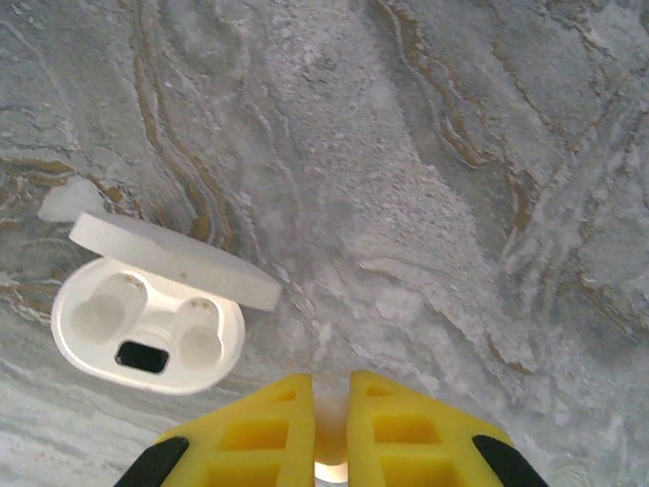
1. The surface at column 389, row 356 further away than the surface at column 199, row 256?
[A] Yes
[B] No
[A]
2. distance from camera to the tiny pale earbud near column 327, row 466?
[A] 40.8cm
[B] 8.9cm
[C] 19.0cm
[B]
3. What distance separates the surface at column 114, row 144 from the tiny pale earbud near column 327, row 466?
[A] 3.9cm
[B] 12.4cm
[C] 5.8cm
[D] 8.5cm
[B]
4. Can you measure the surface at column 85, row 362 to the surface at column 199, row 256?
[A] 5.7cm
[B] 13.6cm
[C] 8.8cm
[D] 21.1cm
[A]
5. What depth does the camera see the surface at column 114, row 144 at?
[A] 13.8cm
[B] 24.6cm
[A]
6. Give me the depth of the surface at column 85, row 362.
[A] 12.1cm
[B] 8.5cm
[A]
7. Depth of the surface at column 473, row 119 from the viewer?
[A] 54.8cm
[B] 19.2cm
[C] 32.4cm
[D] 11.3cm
[B]
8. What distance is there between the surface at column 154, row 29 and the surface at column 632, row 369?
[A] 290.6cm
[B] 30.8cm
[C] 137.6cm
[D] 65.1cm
[B]
